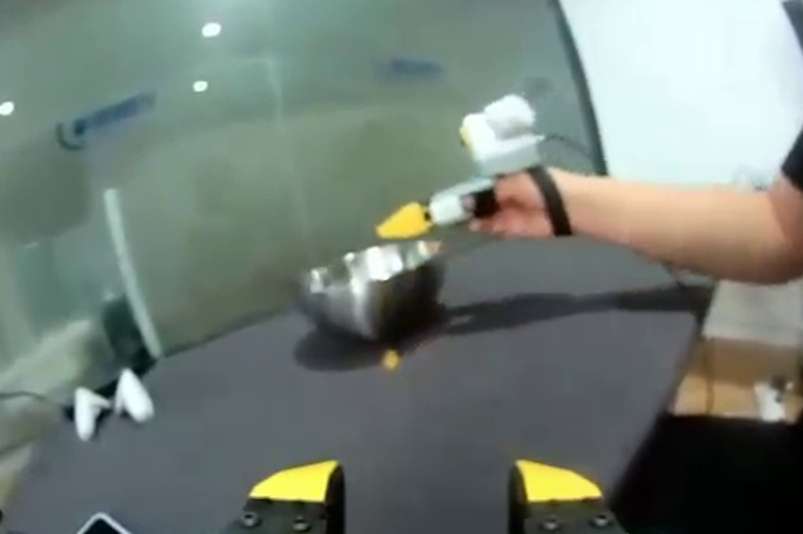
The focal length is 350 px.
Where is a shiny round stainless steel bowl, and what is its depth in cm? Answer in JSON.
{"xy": [377, 292], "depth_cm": 35.0}
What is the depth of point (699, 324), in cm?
28.4
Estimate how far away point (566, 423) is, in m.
0.213
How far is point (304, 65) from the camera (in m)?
0.658
